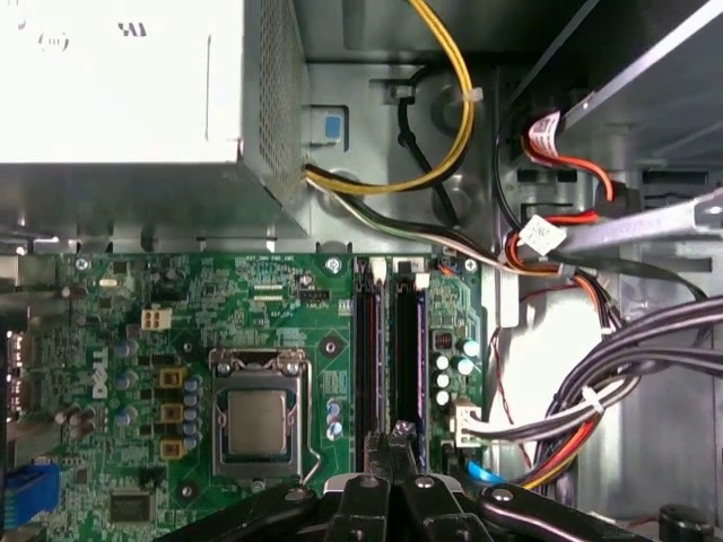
Can you see whether the bare processor socket at column 258, row 424 or the grey power-supply box at column 125, row 92 is farther from the camera? the bare processor socket
How wide is the bare processor socket at column 258, row 424 where the fingers would close on it? 0.046 metres
The bare processor socket at column 258, row 424, length end to end? 0.065 metres
I need the actual distance from the bare processor socket at column 258, row 424 to the grey power-supply box at column 125, row 92, not the on-screen one. 0.175 metres
